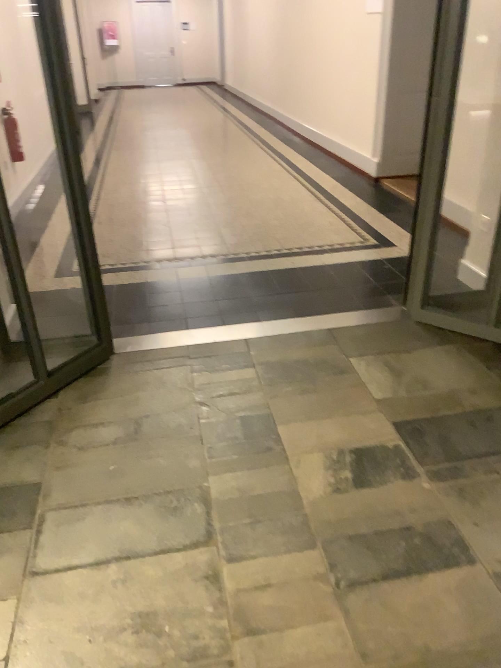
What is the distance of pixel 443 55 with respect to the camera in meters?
2.45

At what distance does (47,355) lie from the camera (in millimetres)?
2652

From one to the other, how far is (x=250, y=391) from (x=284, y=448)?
430 mm

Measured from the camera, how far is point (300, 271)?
3676mm

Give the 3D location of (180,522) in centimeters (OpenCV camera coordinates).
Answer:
(-23, 64, 182)

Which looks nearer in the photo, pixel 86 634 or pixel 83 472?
pixel 86 634

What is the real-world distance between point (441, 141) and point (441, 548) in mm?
1837

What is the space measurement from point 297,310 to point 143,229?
1.88m

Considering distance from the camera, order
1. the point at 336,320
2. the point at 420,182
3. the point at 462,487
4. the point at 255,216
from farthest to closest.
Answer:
the point at 255,216
the point at 336,320
the point at 420,182
the point at 462,487

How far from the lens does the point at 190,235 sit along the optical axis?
4391 millimetres

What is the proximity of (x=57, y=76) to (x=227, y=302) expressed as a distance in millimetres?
1545

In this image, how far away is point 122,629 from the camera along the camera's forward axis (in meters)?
1.49

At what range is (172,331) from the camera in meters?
2.95

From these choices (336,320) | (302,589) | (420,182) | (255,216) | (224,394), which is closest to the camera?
(302,589)

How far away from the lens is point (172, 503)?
74.2 inches

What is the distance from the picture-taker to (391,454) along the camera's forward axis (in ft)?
6.82

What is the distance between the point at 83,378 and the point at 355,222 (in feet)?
9.46

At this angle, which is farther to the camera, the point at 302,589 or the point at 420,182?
the point at 420,182

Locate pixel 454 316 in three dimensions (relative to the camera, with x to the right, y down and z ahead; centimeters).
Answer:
(111, -6, 300)

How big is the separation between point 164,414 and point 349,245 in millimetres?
2405

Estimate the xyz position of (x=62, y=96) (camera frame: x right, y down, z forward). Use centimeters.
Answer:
(-73, -90, 217)

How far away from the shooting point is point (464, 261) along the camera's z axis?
11.5ft

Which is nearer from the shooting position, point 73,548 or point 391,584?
point 391,584
